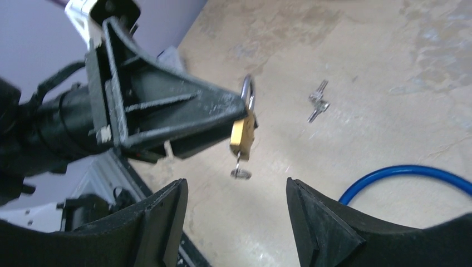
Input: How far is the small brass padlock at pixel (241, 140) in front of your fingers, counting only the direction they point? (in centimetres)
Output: 3 cm.
